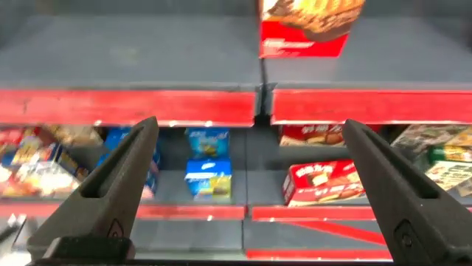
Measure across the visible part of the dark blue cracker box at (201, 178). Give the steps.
Real size: about 10.3 cm
Endpoints: (184, 178), (230, 178)
Size in pixels = 230 - 184 = 46 px
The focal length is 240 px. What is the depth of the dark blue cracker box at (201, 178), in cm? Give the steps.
Depth = focal length * real size / size in pixels = 240 * 10.3 / 46 = 53.7 cm
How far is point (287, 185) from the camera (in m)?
0.611
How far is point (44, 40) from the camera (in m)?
0.319
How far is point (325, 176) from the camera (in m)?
0.560
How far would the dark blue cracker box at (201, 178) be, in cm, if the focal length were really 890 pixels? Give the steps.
Depth = focal length * real size / size in pixels = 890 * 10.3 / 46 = 199.3 cm
